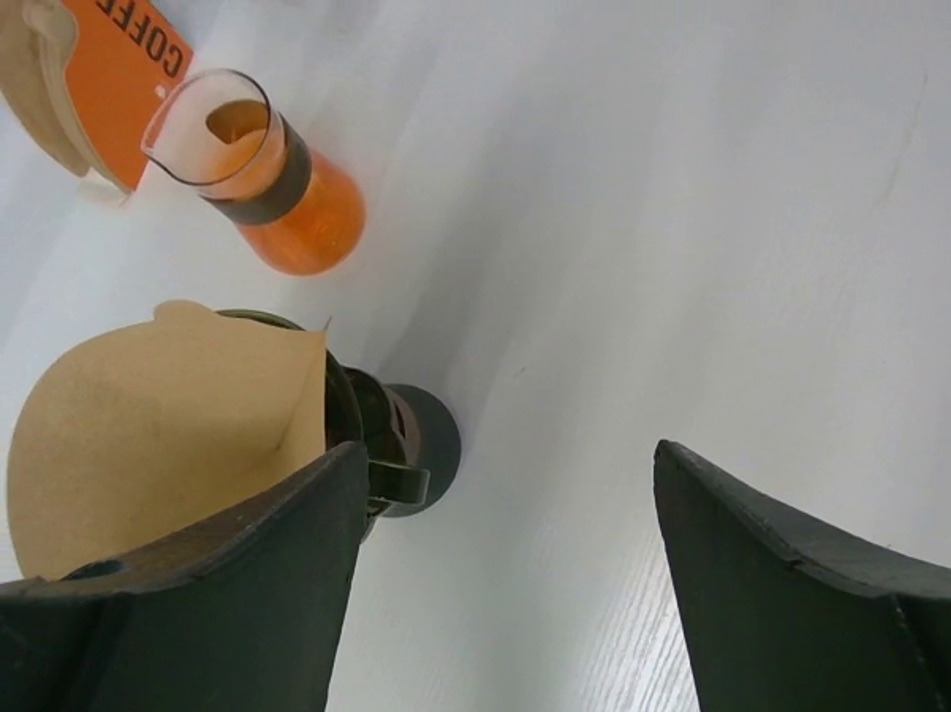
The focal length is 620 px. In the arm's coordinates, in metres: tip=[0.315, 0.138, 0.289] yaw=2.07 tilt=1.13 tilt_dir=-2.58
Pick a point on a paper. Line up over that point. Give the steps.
Paper: pixel (181, 412)
Going straight down, the gripper lands at: (566, 502)
Gap right in the picture ≈ -0.106 m
Gap up in the picture ≈ 0.018 m
Picture right, in the arm's axes = (cos(yaw), sin(yaw)) = (cos(2.07), sin(2.07)) = (-0.479, 0.878)
Picture up, in the arm's axes = (-sin(yaw), cos(yaw)) = (-0.878, -0.479)
Move = gap right × picture right + gap up × picture up = -0.106 × (-0.479, 0.878) + 0.018 × (-0.878, -0.479) = (0.035, -0.102) m
Target = tip + move = (0.315, 0.138) + (0.035, -0.102) = (0.350, 0.036) m
Length of the move = √(0.035² + (-0.102)²) = 0.108 m
Already lined up (within 0.02 m)? 0.108 ≥ 0.02, so no
